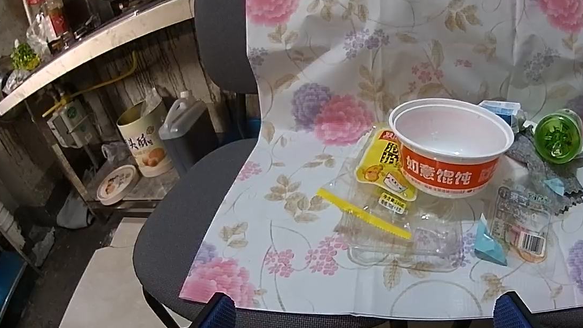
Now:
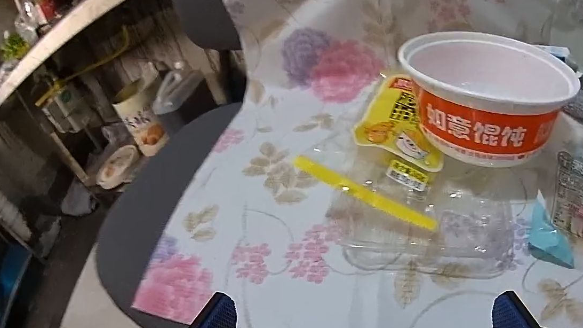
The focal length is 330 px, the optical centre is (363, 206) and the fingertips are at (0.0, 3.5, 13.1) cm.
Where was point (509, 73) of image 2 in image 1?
[465, 132]
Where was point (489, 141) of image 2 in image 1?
[447, 181]
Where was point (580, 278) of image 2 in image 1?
[511, 272]
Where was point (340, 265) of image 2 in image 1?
[346, 263]
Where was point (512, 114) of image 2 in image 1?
[462, 164]
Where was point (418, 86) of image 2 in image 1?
[400, 141]
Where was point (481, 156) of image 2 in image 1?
[442, 191]
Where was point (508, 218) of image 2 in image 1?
[460, 233]
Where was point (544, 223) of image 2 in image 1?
[485, 235]
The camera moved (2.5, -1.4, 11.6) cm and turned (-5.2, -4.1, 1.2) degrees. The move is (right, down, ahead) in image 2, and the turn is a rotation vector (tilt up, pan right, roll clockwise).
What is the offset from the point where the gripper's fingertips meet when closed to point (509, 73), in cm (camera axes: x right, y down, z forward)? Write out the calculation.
Match in image 1: (465, 132)
Lens distortion: too large to triangulate
Depth by eye ≈ 26.7 cm
Right of the camera ≈ 13.6 cm
Down from the camera ≈ -12.3 cm
Offset = (right, down, depth) − fingertips = (13.6, -12.3, 26.7) − (0.0, 3.5, 13.1) = (13.6, -15.8, 13.6) cm
Between the fingers? no
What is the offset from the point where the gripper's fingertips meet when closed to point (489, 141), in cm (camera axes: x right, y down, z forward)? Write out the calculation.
Match in image 1: (447, 181)
Lens distortion: too large to triangulate
Depth by eye ≈ 21.4 cm
Right of the camera ≈ 8.8 cm
Down from the camera ≈ -4.5 cm
Offset = (right, down, depth) − fingertips = (8.8, -4.5, 21.4) − (0.0, 3.5, 13.1) = (8.8, -8.0, 8.3) cm
Between the fingers? no
